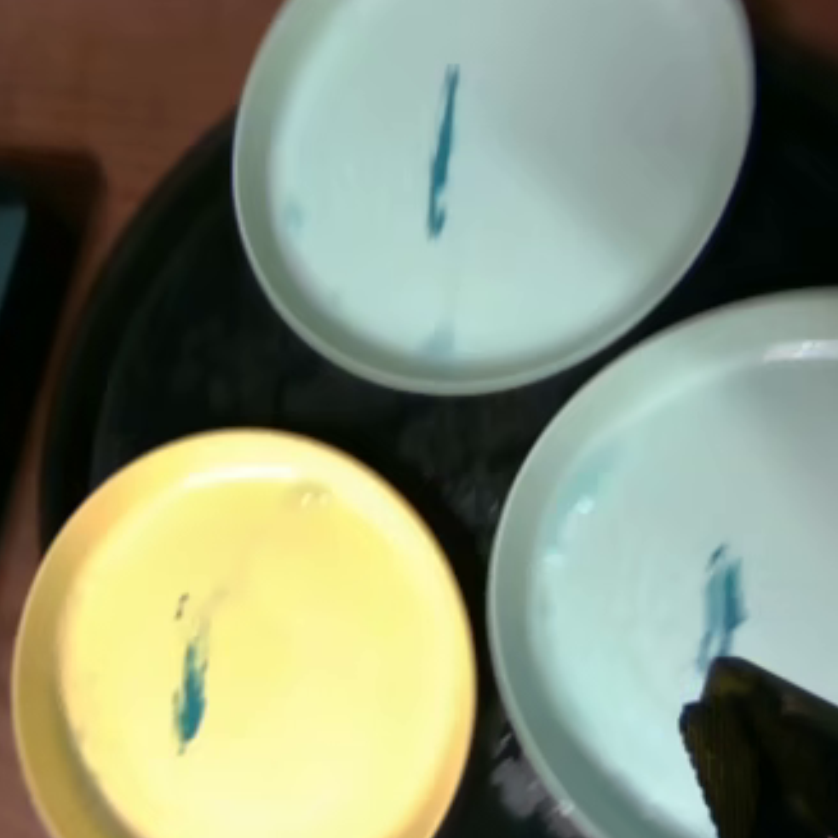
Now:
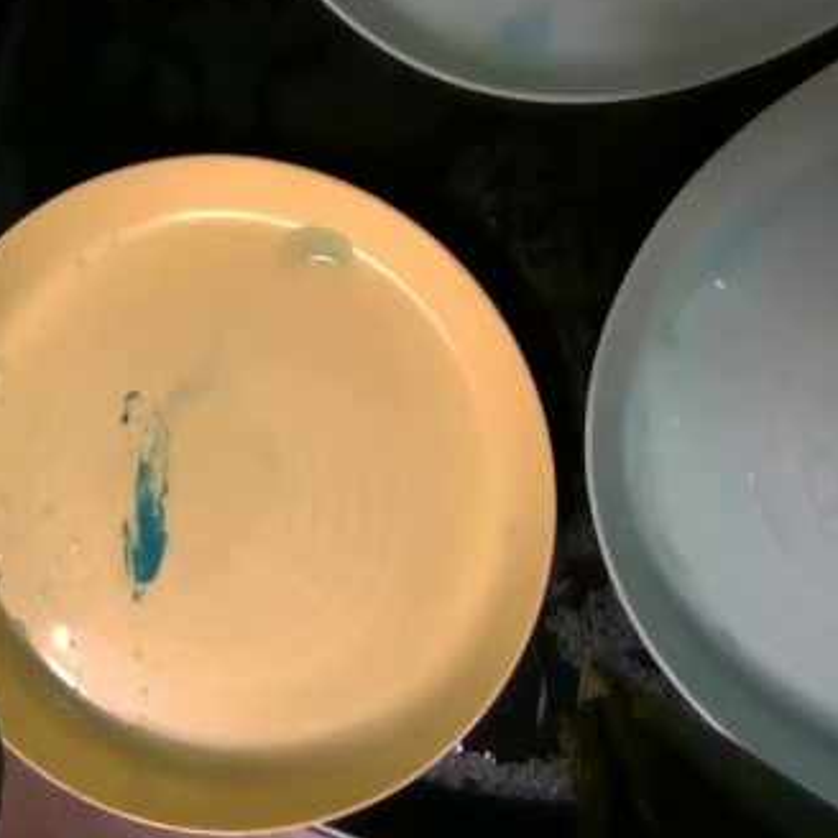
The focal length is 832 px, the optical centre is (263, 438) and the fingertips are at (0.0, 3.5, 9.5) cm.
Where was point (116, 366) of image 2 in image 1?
[173, 577]
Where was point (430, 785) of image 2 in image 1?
out of view
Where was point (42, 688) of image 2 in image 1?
[108, 827]
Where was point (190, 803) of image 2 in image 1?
out of view
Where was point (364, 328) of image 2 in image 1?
[343, 547]
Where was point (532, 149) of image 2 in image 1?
[451, 420]
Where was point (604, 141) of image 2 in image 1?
[497, 413]
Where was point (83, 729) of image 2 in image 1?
out of view
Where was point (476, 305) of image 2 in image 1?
[413, 527]
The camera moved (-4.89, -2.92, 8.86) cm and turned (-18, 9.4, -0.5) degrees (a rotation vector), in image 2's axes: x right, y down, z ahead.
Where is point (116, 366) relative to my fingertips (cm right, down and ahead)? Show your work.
Same point in image 1: (173, 577)
Lens distortion: small
Corrected for the turn = (173, 577) rotated by (18, -9.4, 0.5) degrees = (30, 312)
Parallax in x = 30 - 116 = -86 px
Pixels from centre = 30 - 263 = -233 px
Depth = (focal length × move right - pixels from centre × move ahead) / parallax = (832 × (-4.89) - (-233) × 8.86) / (-86) = (-4068.48 - (-2064.38)) / (-86) = -2004.1 / (-86) = 23.3 cm
Right of the camera = (x - centre x) × depth / focal length = (116 - 263) × 23.3 / 832 = -4.1 cm
Down from the camera = (y - centre y) × depth / focal length = (366 - 438) × 23.3 / 832 = -2.0 cm
From the fingertips = (right, down, depth) - fingertips = (-4.1, -2.0, 23.3) - (0.0, 3.5, 9.5) = (-4.1, -5.5, 13.8) cm
Would closing now pinch that exact spot? no
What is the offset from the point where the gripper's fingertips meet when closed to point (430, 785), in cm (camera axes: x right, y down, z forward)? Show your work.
Same point in image 1: out of view, so can't triangulate
Estimated depth ≈ 24.4 cm
Right of the camera = (x - centre x) × depth / focal length = (430 - 263) × 24.4 / 832 = 4.9 cm
Down from the camera = (y - centre y) × depth / focal length = (785 - 438) × 24.4 / 832 = 10.2 cm
From the fingertips = (right, down, depth) - fingertips = (4.9, 10.2, 24.4) - (0.0, 3.5, 9.5) = (4.9, 6.7, 14.9) cm
Would closing now pinch that exact spot? no
